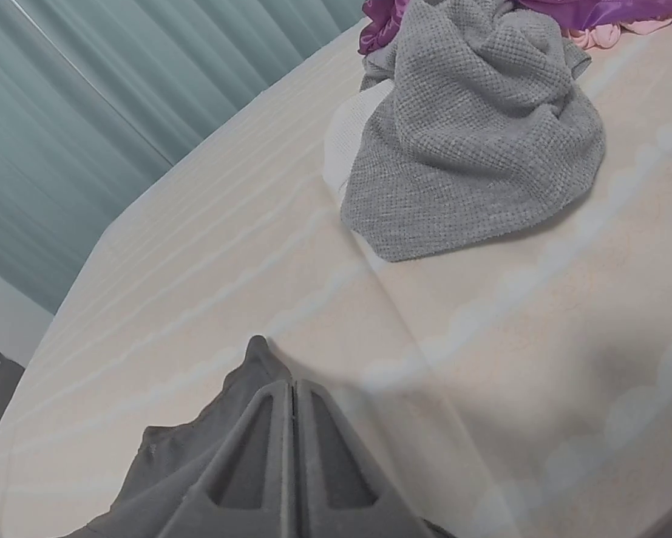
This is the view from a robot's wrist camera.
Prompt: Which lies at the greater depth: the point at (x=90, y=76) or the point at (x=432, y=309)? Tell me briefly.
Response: That's the point at (x=90, y=76).

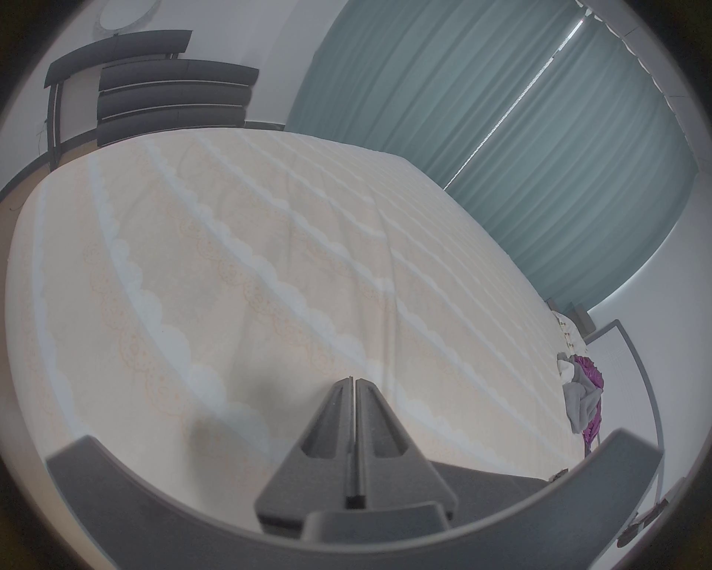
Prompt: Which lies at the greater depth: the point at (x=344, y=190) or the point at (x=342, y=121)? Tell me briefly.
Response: That's the point at (x=342, y=121).

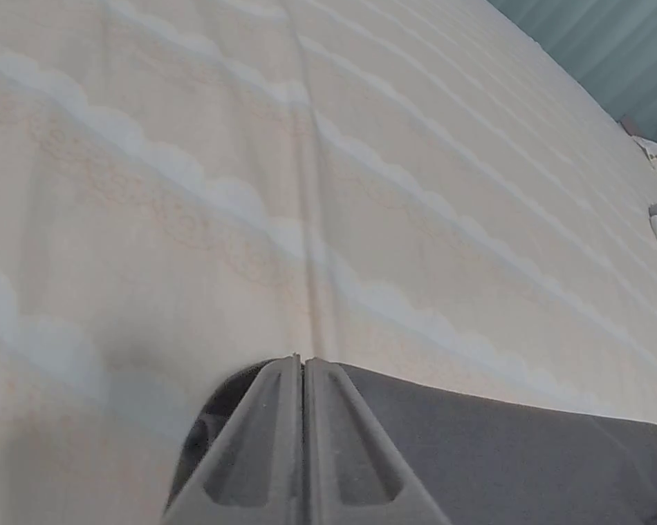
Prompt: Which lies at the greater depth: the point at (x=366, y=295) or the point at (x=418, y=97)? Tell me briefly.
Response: That's the point at (x=418, y=97).

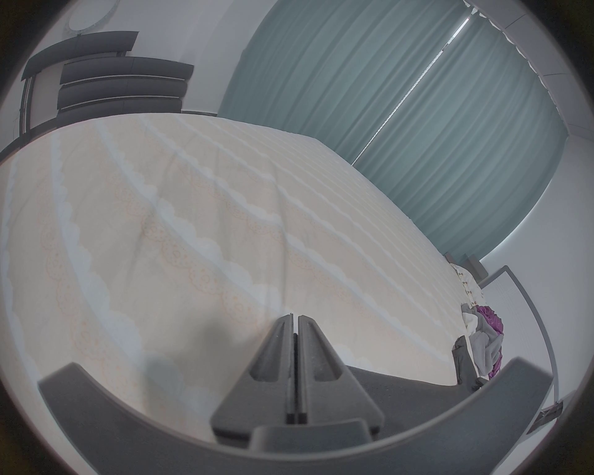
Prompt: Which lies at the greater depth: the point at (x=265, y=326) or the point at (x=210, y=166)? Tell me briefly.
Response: That's the point at (x=210, y=166).

